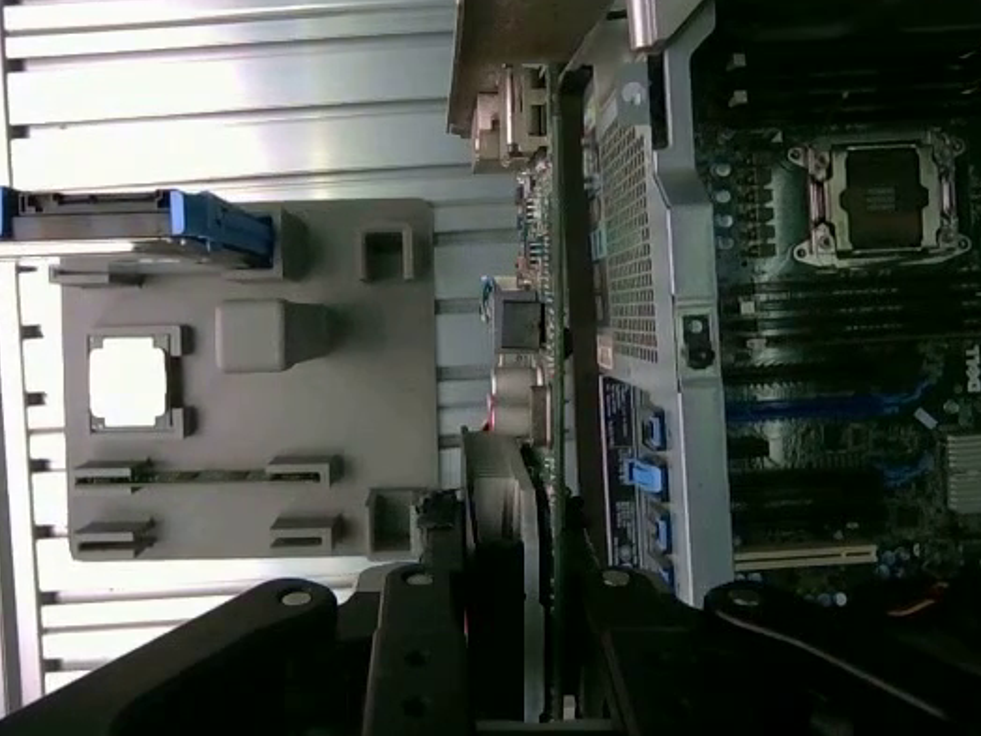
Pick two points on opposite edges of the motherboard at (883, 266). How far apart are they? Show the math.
True size ≈ 30.6 cm
Edges: (878, 38), (891, 579)
Size in pixels = √((891 - 878)² + (579 - 38)²) = 541 px
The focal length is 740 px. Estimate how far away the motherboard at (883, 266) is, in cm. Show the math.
Distance from the camera = focal length × true size / size in pixels = 740 × 30.6 / 541 = 41.9 cm
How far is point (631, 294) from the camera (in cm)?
33.0
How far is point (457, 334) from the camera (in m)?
0.436
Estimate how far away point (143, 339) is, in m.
0.415
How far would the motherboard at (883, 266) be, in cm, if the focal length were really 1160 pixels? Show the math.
Distance from the camera = focal length × true size / size in pixels = 1160 × 30.6 / 541 = 65.6 cm
